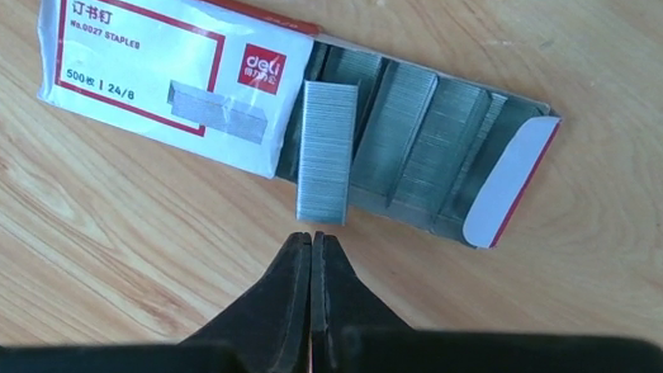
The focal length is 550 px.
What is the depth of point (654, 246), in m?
0.142
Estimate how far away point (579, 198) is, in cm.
14.0
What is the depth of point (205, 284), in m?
0.174
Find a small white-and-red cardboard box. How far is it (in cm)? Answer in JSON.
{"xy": [179, 64], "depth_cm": 13.3}
